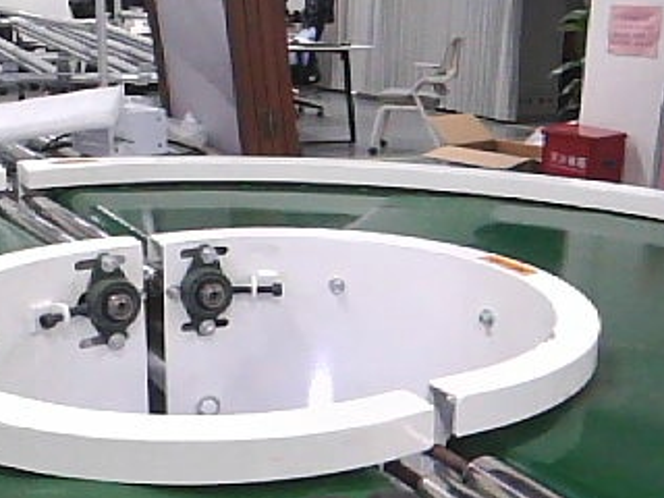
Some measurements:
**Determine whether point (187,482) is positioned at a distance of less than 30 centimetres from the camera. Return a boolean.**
false

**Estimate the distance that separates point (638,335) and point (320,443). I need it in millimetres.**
I get 468 millimetres.

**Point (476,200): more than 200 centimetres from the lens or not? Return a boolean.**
false

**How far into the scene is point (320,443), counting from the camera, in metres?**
Point (320,443) sits about 0.672 metres away.

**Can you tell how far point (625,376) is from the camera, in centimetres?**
That's 90.4 centimetres.

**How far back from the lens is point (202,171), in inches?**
Maybe 67.2 inches.

